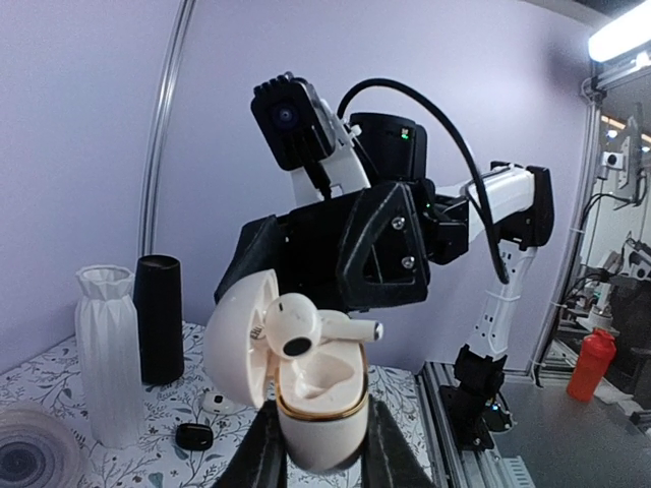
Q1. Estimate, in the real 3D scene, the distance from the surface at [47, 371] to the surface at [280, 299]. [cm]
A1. 62.3 centimeters.

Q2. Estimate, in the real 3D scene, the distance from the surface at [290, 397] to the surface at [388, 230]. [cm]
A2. 11.7 centimeters.

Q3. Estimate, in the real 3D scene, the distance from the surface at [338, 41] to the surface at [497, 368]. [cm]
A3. 73.2 centimeters.

